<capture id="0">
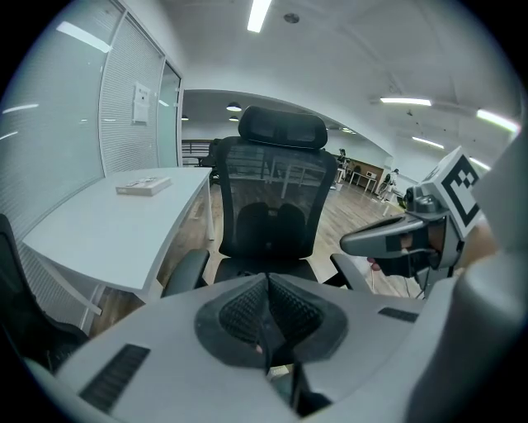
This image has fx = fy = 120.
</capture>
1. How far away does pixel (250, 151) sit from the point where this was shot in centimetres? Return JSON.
{"result_cm": 46}
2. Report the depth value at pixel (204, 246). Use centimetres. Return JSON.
{"result_cm": 117}
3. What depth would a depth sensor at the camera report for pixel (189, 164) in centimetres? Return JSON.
{"result_cm": 283}
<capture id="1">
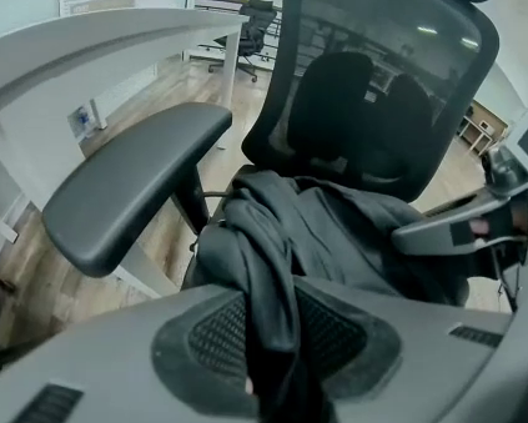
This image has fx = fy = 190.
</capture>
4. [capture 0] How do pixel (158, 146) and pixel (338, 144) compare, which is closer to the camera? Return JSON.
{"result": "pixel (158, 146)"}
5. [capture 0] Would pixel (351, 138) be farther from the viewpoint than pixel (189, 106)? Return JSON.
{"result": true}
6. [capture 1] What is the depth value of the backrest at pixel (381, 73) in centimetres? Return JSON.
{"result_cm": 27}
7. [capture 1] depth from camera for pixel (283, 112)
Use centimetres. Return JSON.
{"result_cm": 35}
